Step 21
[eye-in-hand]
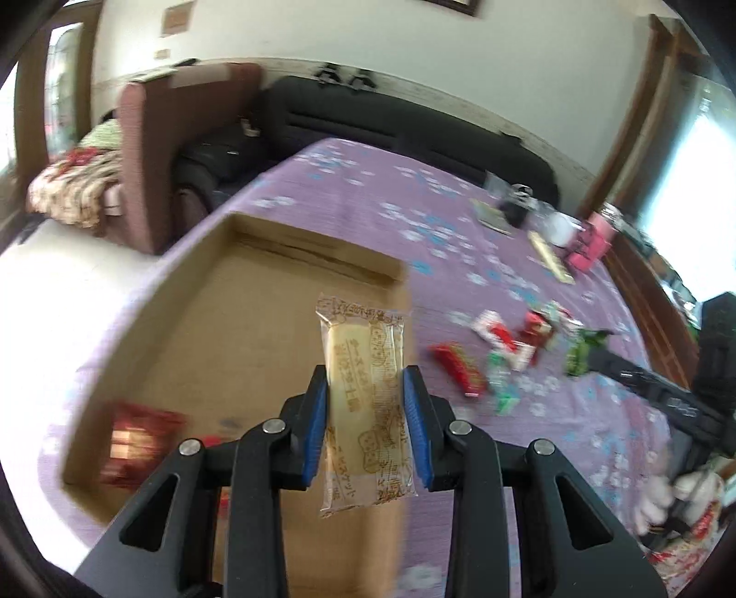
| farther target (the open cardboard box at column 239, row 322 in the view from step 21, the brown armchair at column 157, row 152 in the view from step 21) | The brown armchair |
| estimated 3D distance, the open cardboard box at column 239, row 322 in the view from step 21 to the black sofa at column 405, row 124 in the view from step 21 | 143 cm |
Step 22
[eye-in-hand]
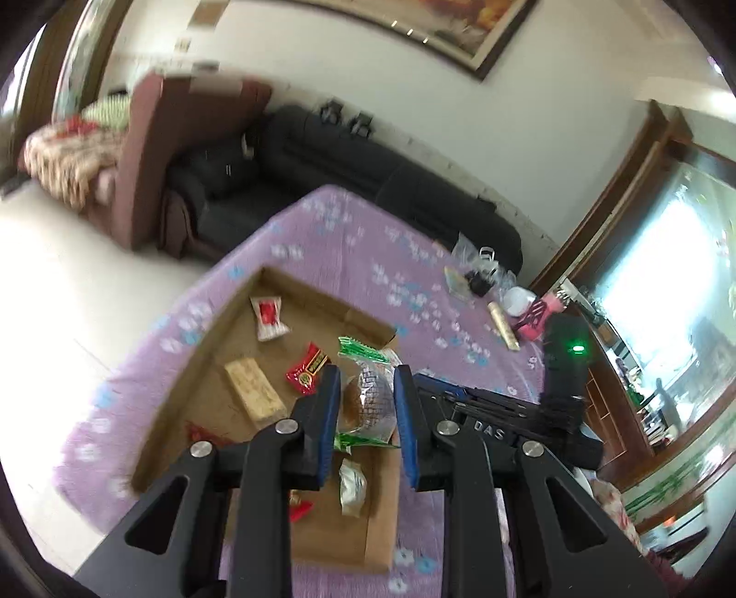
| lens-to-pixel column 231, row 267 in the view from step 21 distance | 26 cm |
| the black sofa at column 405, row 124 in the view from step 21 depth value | 125 cm |
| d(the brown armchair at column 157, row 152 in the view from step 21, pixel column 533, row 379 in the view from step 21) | 142 cm |
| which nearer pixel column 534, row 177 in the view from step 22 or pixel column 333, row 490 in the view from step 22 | Pixel column 333, row 490 in the view from step 22 |
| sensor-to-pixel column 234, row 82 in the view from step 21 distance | 103 cm |
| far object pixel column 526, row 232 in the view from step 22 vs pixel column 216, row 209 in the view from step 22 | Pixel column 526, row 232 in the view from step 22 |
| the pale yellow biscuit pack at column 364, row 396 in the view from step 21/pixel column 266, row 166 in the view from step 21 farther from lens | Pixel column 266, row 166 in the view from step 21 |
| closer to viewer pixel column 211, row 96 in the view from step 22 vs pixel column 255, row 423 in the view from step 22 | Pixel column 255, row 423 in the view from step 22 |
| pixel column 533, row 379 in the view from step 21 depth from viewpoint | 28 cm |
